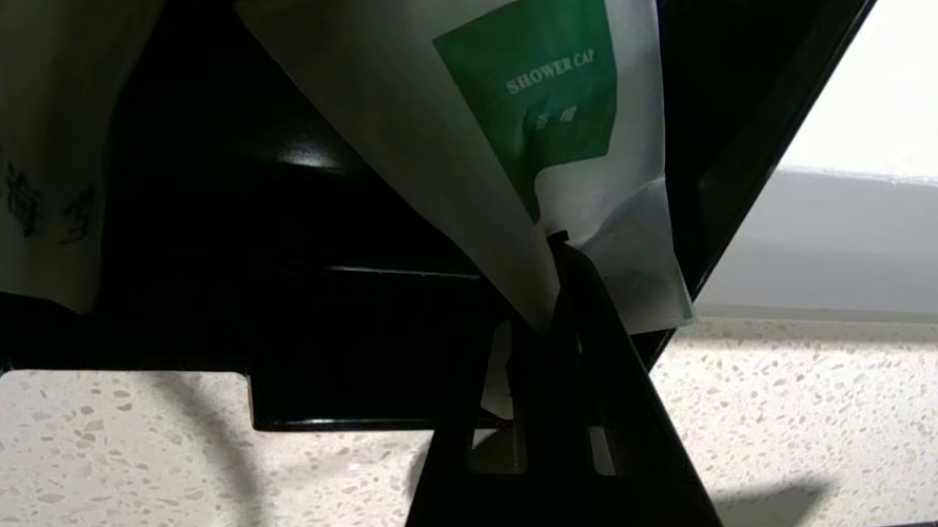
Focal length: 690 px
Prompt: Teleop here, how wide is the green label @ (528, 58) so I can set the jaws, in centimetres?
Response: ~2.6 cm.

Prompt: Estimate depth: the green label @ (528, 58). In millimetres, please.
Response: ~107 mm.

